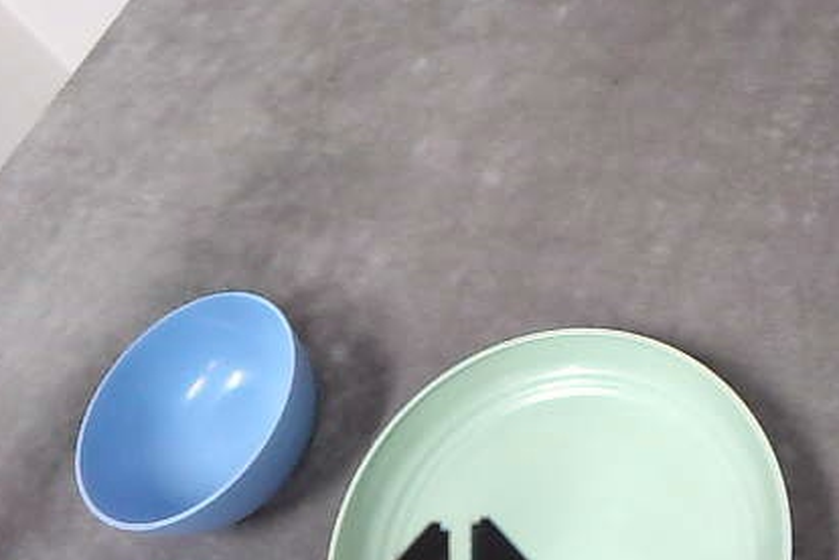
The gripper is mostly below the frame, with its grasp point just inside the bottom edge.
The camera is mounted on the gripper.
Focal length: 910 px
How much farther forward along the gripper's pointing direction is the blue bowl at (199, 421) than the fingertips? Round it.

37 cm

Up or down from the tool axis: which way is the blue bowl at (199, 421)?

Down

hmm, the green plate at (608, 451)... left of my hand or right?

Right

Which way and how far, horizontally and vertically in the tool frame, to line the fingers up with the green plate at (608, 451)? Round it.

7 cm right, 12 cm down

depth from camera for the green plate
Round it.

41 cm

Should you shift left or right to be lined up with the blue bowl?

Left

